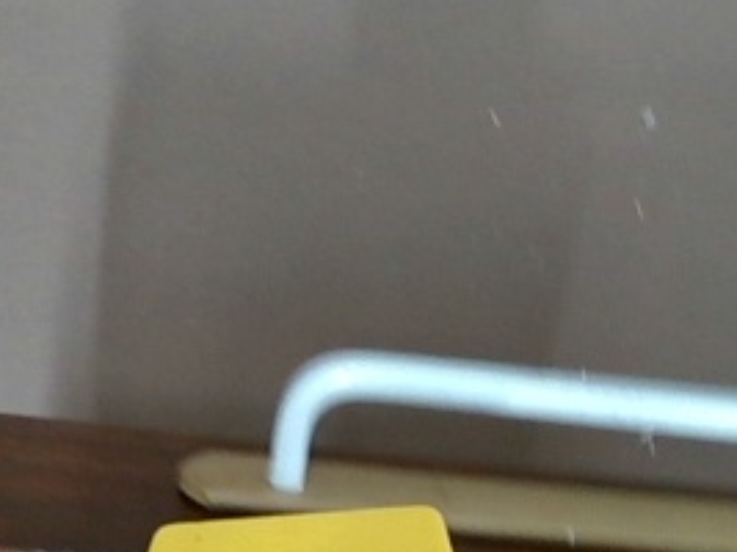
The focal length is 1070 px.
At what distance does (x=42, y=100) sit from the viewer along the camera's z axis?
14.34 inches

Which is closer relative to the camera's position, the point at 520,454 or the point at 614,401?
the point at 614,401

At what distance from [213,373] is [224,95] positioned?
0.101 meters

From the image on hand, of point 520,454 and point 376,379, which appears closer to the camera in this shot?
point 376,379

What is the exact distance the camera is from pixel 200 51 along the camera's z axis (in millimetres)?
362

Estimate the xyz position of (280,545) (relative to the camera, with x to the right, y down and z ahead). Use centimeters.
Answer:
(-1.3, 4.0, 16.1)

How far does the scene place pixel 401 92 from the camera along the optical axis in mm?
368

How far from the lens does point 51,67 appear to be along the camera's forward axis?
14.23 inches

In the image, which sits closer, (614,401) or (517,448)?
(614,401)

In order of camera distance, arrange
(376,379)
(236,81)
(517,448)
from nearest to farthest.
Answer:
(376,379)
(236,81)
(517,448)

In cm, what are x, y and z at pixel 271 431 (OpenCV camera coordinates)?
(-3.6, 5.8, 39.7)

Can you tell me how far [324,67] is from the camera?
1.198 ft

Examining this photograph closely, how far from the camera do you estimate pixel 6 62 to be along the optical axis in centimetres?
36.0

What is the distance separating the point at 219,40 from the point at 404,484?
178 mm

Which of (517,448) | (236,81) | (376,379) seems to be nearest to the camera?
(376,379)

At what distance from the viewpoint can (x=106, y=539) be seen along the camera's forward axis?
0.708 feet

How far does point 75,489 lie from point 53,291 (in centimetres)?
15.7

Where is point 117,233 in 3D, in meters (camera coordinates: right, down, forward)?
(-0.088, -0.015, 0.377)

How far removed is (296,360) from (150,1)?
13.6 centimetres

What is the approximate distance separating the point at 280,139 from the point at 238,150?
15 mm

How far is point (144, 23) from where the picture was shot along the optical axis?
14.14 inches

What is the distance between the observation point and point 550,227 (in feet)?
1.253
